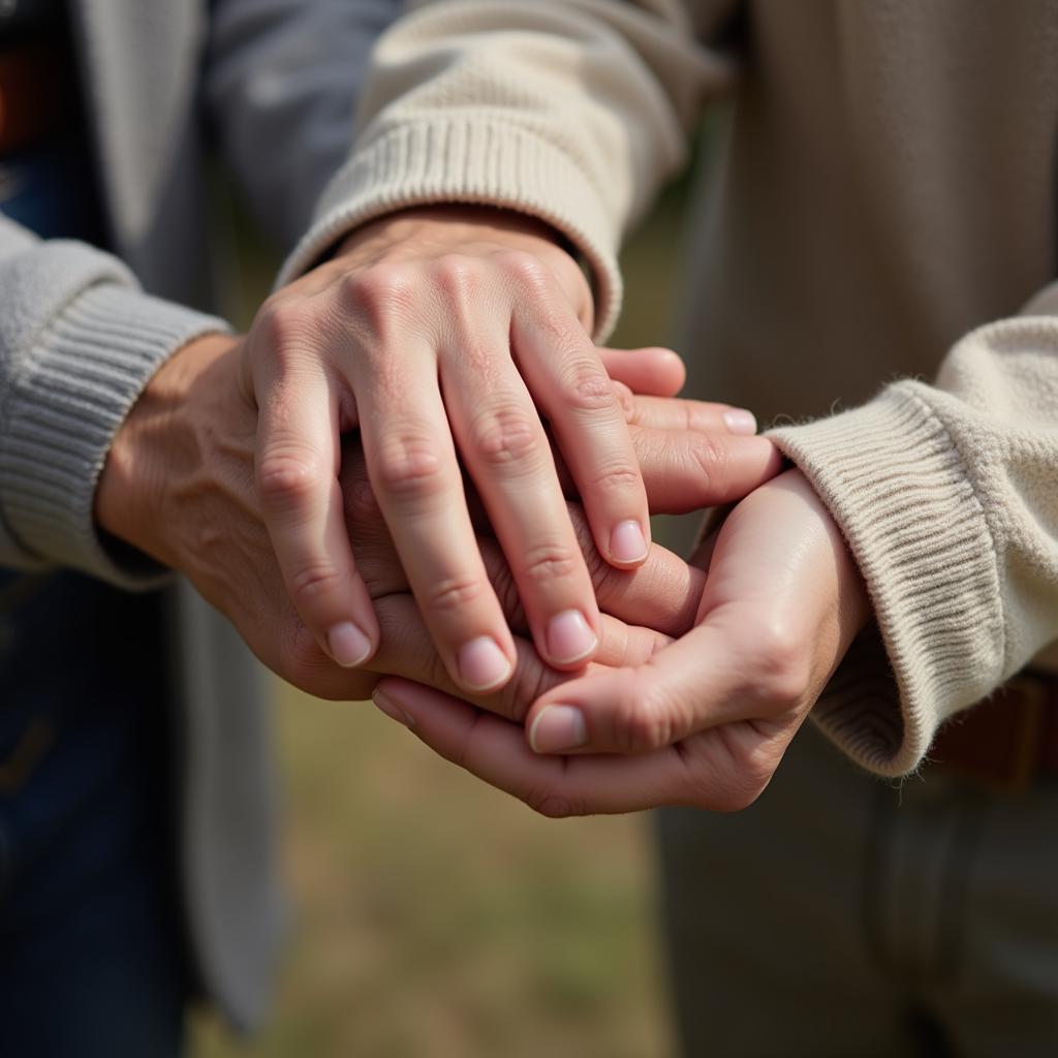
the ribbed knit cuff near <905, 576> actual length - 3.9 inches.
